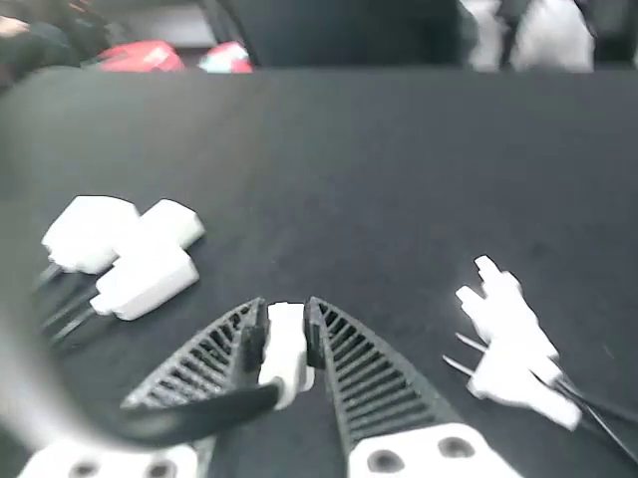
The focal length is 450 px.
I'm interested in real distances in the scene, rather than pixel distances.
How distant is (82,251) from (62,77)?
1.222ft

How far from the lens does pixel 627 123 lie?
0.284 meters

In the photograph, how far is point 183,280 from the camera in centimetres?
27.0

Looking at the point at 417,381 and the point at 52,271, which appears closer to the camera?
the point at 417,381

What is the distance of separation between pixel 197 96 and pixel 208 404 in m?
0.413

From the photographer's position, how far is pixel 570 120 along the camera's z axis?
0.977 ft

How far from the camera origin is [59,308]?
0.285m

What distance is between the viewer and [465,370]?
20.0cm

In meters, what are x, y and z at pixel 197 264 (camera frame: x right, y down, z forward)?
(-0.072, 0.020, 0.283)

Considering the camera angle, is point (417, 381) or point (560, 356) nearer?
point (417, 381)

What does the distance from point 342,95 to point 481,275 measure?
21.4cm

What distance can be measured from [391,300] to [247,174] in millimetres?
156

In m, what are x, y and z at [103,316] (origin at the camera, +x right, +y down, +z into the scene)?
(-0.125, 0.050, 0.271)

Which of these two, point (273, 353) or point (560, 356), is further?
point (560, 356)

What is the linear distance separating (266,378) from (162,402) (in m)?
0.025

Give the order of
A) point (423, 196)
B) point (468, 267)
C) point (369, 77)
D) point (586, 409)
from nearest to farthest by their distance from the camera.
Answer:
point (586, 409) < point (468, 267) < point (423, 196) < point (369, 77)

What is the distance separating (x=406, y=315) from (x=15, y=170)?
0.393 metres

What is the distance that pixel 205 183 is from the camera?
34.1 cm

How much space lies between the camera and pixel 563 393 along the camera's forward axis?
183 millimetres

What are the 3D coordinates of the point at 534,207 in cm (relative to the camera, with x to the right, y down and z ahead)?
(12.4, -1.4, 25.4)

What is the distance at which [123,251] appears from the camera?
0.961ft

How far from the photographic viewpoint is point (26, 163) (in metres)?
0.429

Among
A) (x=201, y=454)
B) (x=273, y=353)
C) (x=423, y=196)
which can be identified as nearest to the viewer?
(x=201, y=454)
